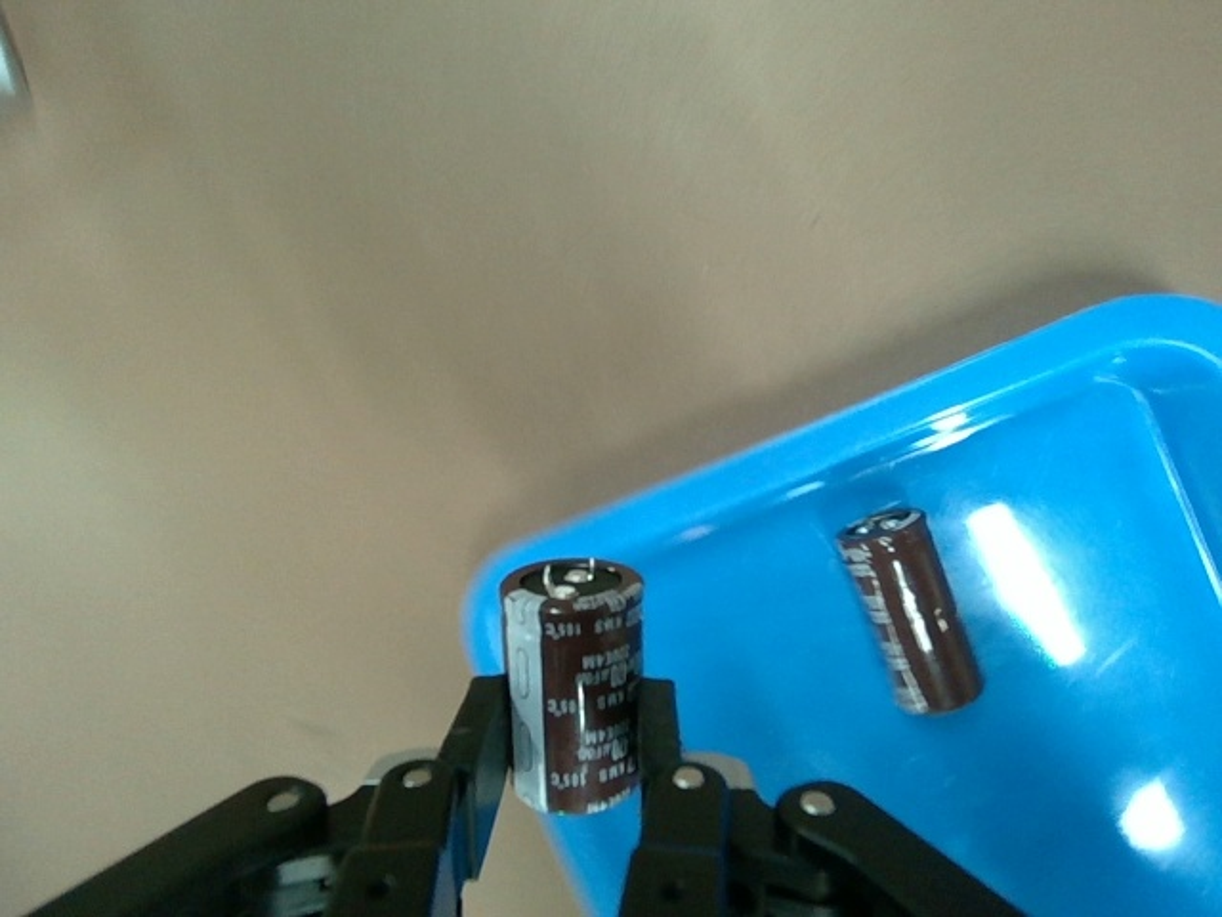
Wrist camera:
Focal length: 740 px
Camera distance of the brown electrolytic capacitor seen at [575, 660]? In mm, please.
Roughly 143 mm.
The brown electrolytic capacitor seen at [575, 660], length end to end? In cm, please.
It measures roughly 5 cm.
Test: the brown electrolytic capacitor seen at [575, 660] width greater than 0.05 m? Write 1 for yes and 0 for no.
0
